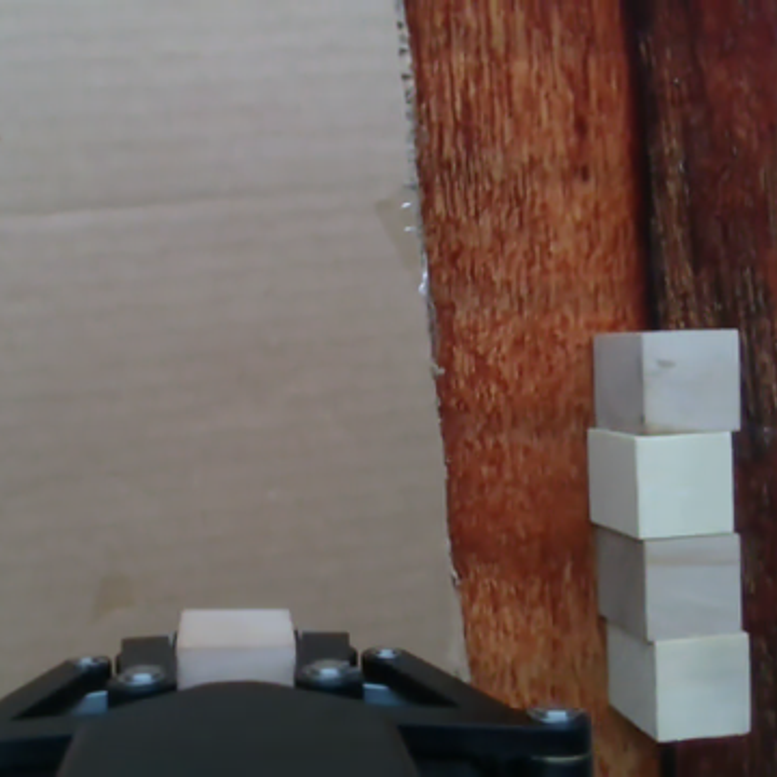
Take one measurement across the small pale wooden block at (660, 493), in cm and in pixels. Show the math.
Actual size ~ 2.9 cm
Opposite edges: (660, 437), (660, 536)
Size in the image = 536 - 437 = 99 px
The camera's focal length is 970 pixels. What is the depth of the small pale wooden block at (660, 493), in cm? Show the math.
Depth = focal length * actual size / size in the image = 970 * 2.9 / 99 = 28.4 cm
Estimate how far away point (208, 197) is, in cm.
28.4
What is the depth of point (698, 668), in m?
0.285
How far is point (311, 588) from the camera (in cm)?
29.3
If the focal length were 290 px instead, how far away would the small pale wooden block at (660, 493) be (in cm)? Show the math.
Depth = focal length * actual size / size in the image = 290 * 2.9 / 99 = 8.5 cm
